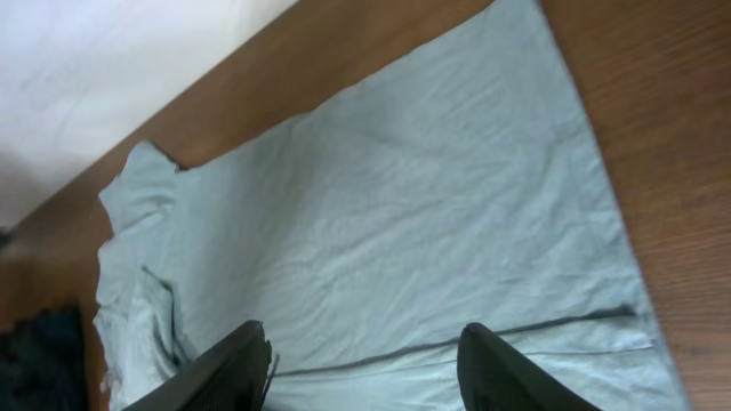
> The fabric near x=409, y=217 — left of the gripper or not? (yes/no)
No
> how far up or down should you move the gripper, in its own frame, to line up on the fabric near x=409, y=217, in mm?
It's 78 millimeters down.
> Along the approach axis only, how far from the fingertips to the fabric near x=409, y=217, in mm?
It's 226 millimeters.
